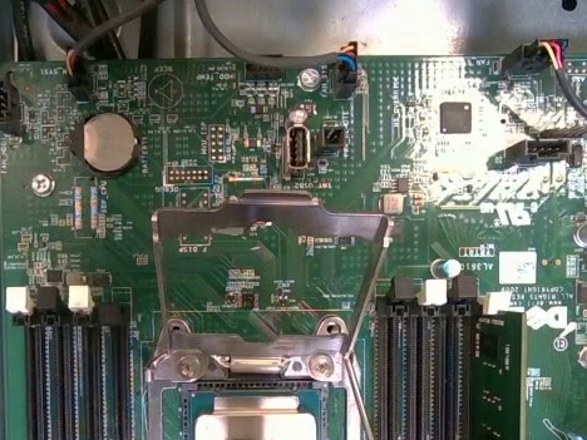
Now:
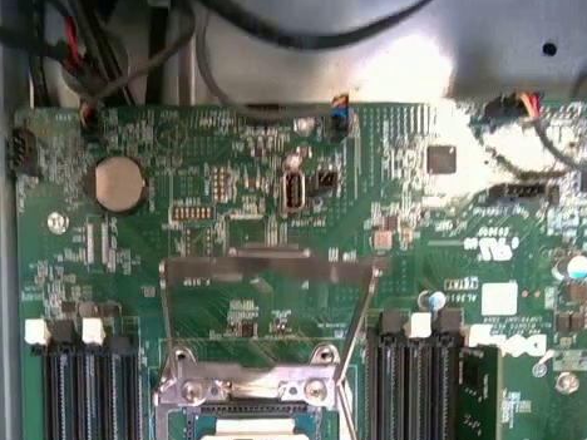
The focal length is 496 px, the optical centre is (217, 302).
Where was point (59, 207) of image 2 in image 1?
[45, 169]
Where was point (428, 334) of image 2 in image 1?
[443, 301]
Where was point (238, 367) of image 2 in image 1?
[238, 341]
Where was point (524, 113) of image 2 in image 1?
[548, 63]
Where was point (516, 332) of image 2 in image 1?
[535, 303]
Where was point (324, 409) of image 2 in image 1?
[330, 385]
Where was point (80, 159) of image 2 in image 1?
[68, 117]
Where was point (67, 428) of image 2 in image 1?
[52, 407]
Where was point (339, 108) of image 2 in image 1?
[347, 55]
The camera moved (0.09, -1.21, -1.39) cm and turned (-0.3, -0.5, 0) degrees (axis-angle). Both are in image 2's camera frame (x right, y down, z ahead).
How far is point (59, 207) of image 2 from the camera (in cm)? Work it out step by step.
In image 1: (45, 169)
Lens distortion: small
Without the rotation = (45, 169) rotated by (0.3, 0.5, 0) degrees = (50, 167)
Disparity in y = 167 - 207 = -40 px
Pixels from centre = 167 - 302 = -135 px
Depth = (focal length * move down - pixels from centre * move ahead) / disparity = (496 * (-1.21) - (-135) * (-1.39)) / (-40) = (-600.16 - 187.65) / (-40) = -787.81 / (-40) = 19.7 cm
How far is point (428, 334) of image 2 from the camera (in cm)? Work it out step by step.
In image 1: (443, 301)
Lens distortion: small
Without the rotation = (443, 301) rotated by (0.3, 0.5, 0) degrees = (448, 298)
Disparity in y = 298 - 334 = -36 px
Pixels from centre = 298 - 302 = -4 px
Depth = (focal length * move down - pixels from centre * move ahead) / disparity = (496 * (-1.21) - (-4) * (-1.39)) / (-36) = (-600.16 - 5.56) / (-36) = -605.72 / (-36) = 16.8 cm
